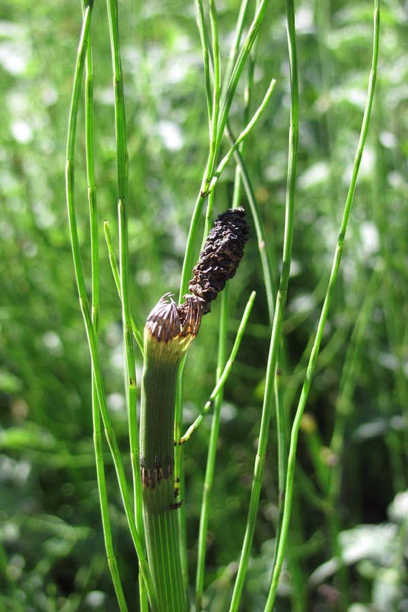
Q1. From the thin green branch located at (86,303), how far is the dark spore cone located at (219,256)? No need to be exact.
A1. ~35 mm

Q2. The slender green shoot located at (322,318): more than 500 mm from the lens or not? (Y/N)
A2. N

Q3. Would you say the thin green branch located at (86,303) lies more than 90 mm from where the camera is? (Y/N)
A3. Y

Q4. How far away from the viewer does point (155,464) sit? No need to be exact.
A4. ~222 mm

